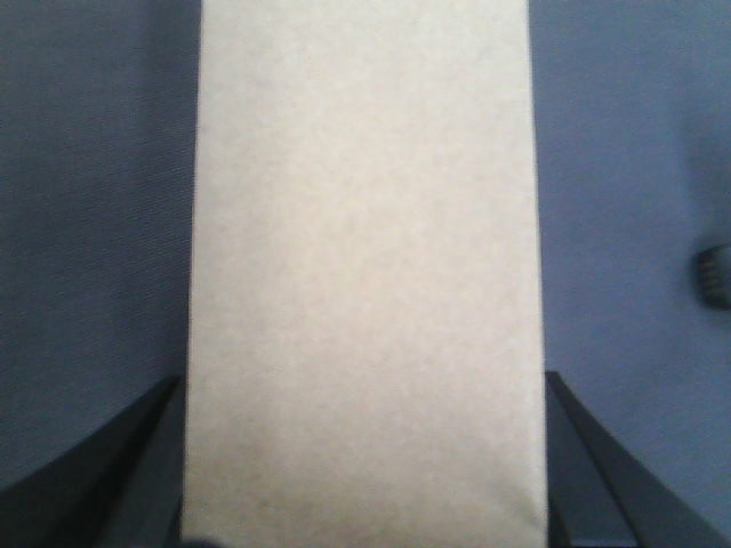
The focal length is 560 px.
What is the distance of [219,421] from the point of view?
8.0 cm

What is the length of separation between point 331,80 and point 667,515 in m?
0.074

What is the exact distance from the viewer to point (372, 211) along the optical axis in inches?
3.30

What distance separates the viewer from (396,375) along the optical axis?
8.0 centimetres

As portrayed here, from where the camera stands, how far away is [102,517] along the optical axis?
7.5 cm

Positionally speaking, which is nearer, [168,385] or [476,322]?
[476,322]

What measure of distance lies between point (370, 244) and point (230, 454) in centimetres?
3.6

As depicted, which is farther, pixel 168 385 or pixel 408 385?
pixel 168 385

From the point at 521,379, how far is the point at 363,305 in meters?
0.025

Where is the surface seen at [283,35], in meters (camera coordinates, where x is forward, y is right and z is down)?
(0.090, -0.011, -0.034)

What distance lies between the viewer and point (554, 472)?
0.083m

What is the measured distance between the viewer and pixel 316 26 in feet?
0.296

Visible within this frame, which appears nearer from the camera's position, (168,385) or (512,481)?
(512,481)

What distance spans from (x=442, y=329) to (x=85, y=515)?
5.2cm

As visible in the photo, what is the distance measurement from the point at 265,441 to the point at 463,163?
50 mm

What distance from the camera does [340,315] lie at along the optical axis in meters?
0.081

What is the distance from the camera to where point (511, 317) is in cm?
8.2

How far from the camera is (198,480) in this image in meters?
0.080

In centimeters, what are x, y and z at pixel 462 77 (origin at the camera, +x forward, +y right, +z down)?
(8.9, 1.7, -2.7)

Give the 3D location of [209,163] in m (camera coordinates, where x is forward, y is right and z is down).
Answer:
(0.087, -0.022, -0.013)
